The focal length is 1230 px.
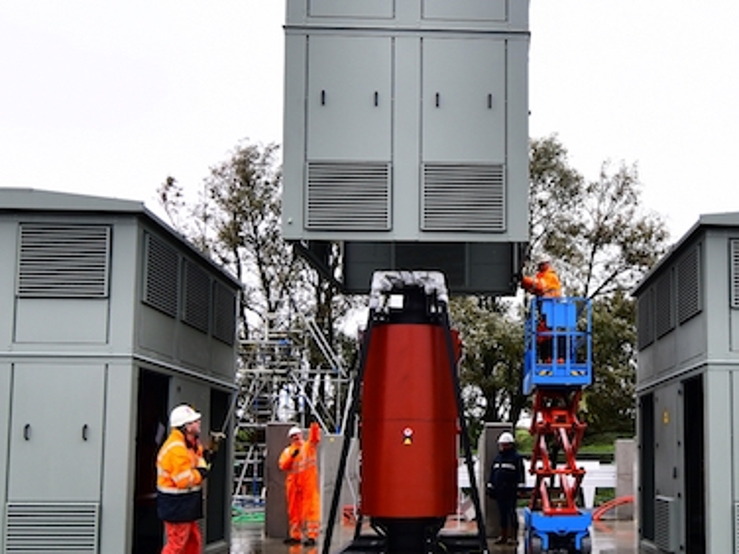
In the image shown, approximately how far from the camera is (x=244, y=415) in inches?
1149

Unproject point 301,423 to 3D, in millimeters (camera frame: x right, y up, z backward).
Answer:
(-1494, -3334, -28384)

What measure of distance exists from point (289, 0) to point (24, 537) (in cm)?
619

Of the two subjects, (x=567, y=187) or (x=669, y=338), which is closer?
(x=669, y=338)

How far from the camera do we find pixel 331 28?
13553mm

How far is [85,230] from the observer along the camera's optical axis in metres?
13.2

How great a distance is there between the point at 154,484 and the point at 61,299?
12.4 ft

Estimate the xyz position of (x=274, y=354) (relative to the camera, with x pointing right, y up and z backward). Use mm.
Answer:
(-2243, -1877, -30216)

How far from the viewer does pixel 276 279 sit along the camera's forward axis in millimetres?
33245

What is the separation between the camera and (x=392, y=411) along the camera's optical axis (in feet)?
42.9

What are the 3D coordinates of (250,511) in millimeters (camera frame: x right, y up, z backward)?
(-2642, -5340, -28513)

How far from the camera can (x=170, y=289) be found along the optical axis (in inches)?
568

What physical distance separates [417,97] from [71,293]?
414 cm

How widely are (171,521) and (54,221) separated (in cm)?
346

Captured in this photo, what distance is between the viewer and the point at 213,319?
1669 cm

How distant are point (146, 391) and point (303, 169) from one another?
3526 mm

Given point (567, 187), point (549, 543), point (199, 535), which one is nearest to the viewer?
point (199, 535)

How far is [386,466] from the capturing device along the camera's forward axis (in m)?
13.0

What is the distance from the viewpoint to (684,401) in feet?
47.7

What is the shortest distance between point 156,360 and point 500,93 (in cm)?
477

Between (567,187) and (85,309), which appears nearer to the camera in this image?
(85,309)

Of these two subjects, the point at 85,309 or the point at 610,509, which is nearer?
the point at 85,309

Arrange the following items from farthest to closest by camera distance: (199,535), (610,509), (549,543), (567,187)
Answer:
1. (567,187)
2. (610,509)
3. (549,543)
4. (199,535)
